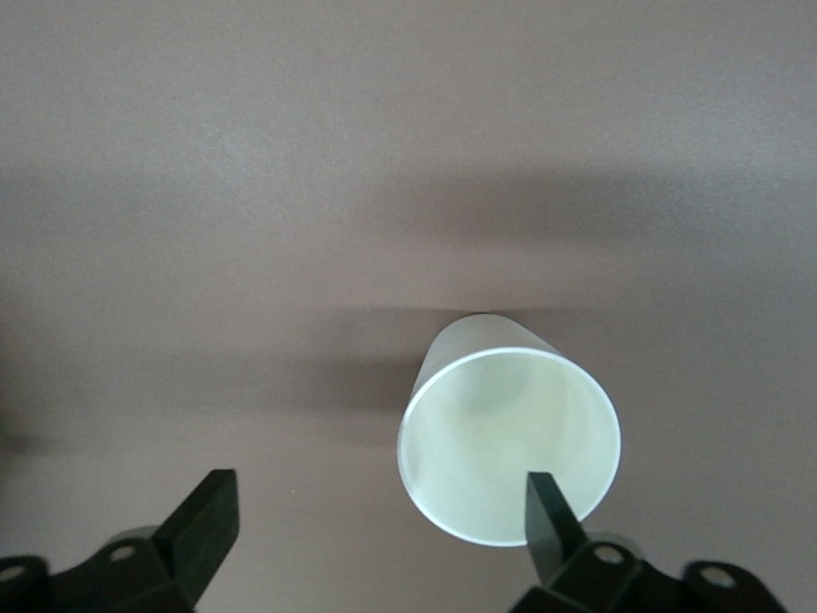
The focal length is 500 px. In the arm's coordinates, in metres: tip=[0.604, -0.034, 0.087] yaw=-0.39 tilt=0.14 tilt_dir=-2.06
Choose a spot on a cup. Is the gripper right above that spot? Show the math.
Cup: pixel (501, 409)
Where the gripper would land: (395, 392)
Offset right in the image ≈ 0.054 m
Offset up in the image ≈ -0.007 m
Image right, in the arm's axes = (cos(yaw), sin(yaw)) = (cos(-0.39), sin(-0.39)) = (0.925, -0.380)
Image up, in the arm's axes = (-sin(yaw), cos(yaw)) = (0.380, 0.925)
Move = offset right · image right + offset up · image up = 0.054 · (0.925, -0.380) + (-0.007) · (0.380, 0.925) = (0.047, -0.027) m
Goal = tip + move = (0.604, -0.034) + (0.047, -0.027) = (0.651, -0.061) m
Distance to move = √(0.047² + (-0.027)²) = 0.054 m
Lined up (within 0.02 m)? 0.054 ≥ 0.02, so no
